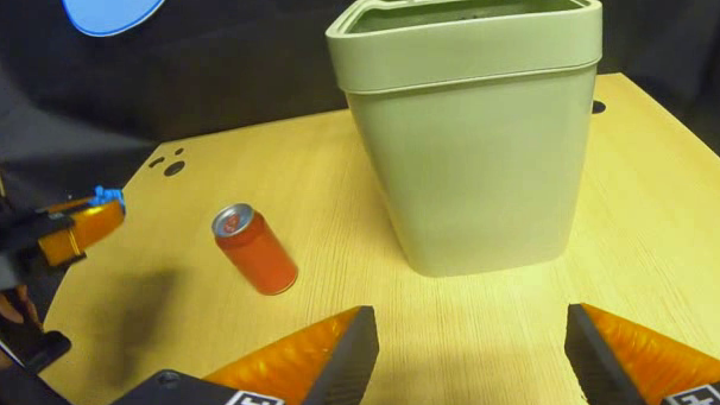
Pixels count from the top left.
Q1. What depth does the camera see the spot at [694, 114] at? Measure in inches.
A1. 24.5 inches.

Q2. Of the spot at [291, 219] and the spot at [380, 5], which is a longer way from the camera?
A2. The spot at [291, 219].

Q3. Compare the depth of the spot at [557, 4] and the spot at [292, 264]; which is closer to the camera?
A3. The spot at [557, 4].

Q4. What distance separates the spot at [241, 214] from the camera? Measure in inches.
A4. 16.2 inches.

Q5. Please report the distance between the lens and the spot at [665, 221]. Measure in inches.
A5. 14.0 inches.

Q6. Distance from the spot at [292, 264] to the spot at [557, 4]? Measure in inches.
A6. 17.1 inches.

